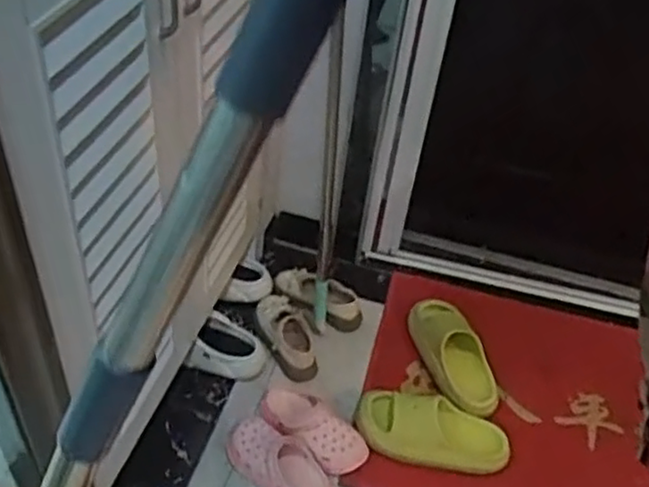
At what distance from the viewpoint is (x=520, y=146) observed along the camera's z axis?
55.95 inches

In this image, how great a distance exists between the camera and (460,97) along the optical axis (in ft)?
4.317

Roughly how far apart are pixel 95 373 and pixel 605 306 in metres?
1.408

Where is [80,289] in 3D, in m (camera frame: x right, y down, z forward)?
(-0.270, 0.051, 0.741)

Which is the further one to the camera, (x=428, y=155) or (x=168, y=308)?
(x=428, y=155)

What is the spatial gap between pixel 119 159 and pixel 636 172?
1118mm

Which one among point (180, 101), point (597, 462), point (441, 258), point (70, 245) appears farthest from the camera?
point (441, 258)

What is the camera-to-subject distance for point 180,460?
1243 millimetres

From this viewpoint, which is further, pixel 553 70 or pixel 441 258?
pixel 441 258

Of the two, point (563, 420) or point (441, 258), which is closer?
point (563, 420)

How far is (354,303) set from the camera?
4.770ft

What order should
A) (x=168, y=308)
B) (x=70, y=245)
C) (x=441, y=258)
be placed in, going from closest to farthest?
(x=168, y=308) → (x=70, y=245) → (x=441, y=258)

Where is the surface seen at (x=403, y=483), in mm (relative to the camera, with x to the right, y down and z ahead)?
(135, 421, 1225)

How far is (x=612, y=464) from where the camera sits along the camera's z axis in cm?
128.0

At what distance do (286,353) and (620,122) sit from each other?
798 mm

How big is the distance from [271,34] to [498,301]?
4.470 ft

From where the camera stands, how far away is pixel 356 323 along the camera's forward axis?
4.742 feet

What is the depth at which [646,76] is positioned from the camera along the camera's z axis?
1.368 metres

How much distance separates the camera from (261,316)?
1410mm

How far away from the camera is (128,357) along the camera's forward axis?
12.35 inches

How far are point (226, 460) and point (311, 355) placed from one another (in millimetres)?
264

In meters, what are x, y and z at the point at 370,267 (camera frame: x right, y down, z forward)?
(0.104, 0.056, 1.606)
